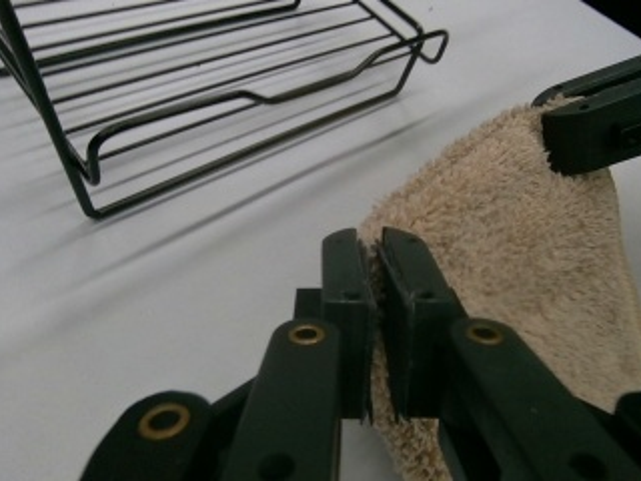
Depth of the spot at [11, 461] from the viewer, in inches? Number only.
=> 5.2
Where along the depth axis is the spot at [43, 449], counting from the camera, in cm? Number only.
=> 13.6
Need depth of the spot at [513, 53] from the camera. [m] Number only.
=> 0.352
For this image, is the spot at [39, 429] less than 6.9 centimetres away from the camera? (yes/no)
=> No
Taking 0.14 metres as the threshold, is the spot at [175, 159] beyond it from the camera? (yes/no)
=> Yes
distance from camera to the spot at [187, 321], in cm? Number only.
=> 16.9
